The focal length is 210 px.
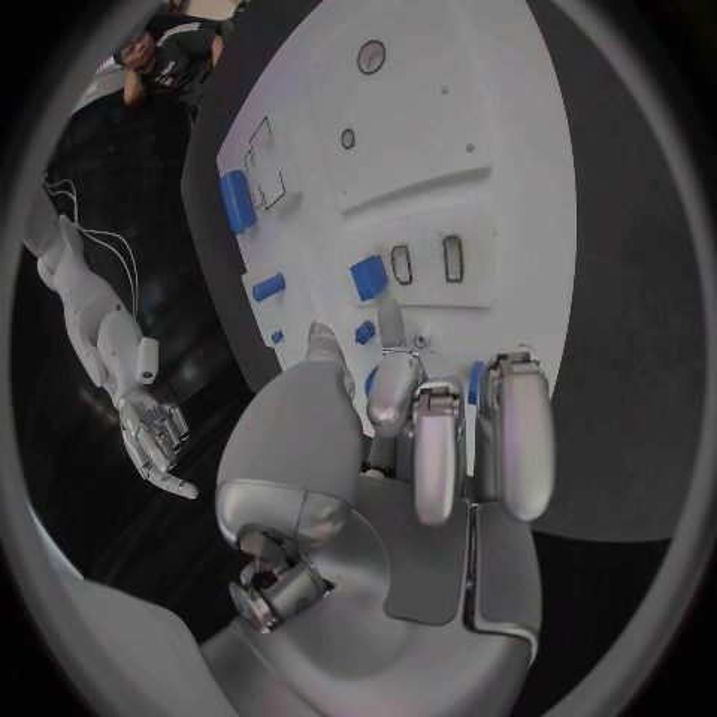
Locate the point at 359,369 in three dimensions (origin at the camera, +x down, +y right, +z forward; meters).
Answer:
(0.009, -0.003, 0.222)

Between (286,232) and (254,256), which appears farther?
(254,256)

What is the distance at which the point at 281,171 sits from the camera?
142mm

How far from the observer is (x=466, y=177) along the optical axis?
9.1 centimetres

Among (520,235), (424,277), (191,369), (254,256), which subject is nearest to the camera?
(520,235)

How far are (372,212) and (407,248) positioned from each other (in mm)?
37

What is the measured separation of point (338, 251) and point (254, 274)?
15.0 cm

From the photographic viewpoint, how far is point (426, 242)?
117 mm

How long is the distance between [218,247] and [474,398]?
1.443ft

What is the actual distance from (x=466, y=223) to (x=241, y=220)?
234 mm

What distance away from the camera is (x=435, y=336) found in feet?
0.497

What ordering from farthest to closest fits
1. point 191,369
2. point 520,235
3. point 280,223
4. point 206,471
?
point 191,369 > point 206,471 > point 280,223 > point 520,235

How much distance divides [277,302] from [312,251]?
8.5cm

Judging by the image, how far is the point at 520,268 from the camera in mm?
95

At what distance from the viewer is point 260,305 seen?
0.267 m

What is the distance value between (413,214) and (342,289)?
0.289 feet

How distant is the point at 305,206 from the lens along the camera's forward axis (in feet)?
0.546

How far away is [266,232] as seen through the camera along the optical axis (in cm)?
21.1

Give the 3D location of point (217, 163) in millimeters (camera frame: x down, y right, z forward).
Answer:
(-255, -235, 218)

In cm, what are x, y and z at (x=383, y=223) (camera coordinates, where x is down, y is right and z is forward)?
(-7.6, 1.4, 12.9)

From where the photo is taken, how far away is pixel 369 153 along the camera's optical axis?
109mm

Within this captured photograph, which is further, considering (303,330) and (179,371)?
(179,371)

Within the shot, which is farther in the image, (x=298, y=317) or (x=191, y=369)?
(x=191, y=369)
